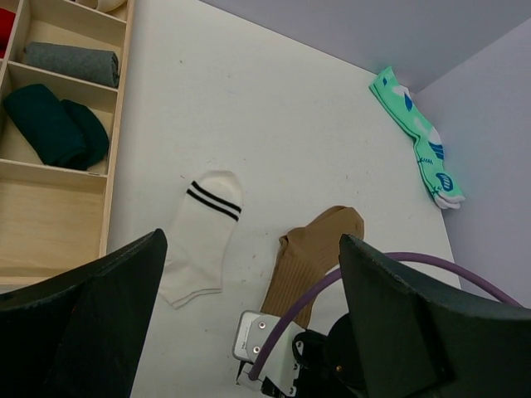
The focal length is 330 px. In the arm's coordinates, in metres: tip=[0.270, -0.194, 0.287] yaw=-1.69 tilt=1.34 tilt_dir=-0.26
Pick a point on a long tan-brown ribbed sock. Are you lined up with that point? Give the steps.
Long tan-brown ribbed sock: at (309, 252)
Going straight down, the gripper lands at: (130, 298)
Offset right in the picture ~ 0.244 m
Offset up in the picture ~ 0.086 m
Picture right, in the arm's axes = (cos(yaw), sin(yaw)) = (cos(-1.69), sin(-1.69)) = (-0.119, -0.993)
Picture up, in the arm's axes = (-sin(yaw), cos(yaw)) = (0.993, -0.119)
Move = offset right * picture right + offset up * picture up = 0.244 * (-0.119, -0.993) + 0.086 * (0.993, -0.119) = (0.056, -0.253) m
Goal = tip + move = (0.270, -0.194) + (0.056, -0.253) = (0.326, -0.447) m
Length of the move = sqrt(0.056**2 + (-0.253)**2) = 0.259 m
Lined up (within 0.02 m)? 0.259 >= 0.02, so no
